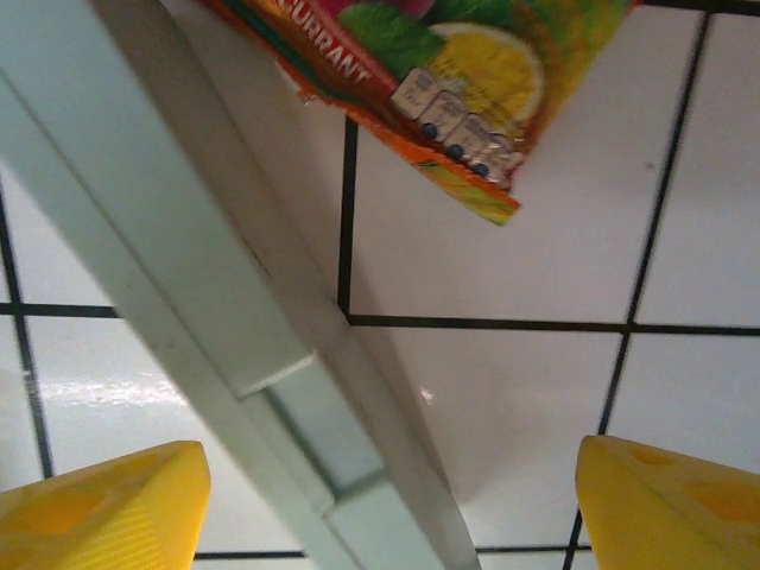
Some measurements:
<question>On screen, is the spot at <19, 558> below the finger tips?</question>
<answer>Yes.</answer>
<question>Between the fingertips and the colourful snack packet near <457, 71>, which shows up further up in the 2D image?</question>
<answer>The colourful snack packet near <457, 71>.</answer>
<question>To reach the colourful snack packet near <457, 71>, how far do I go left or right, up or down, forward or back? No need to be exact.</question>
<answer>2 cm to the right, 7 cm up, 5 cm forward.</answer>
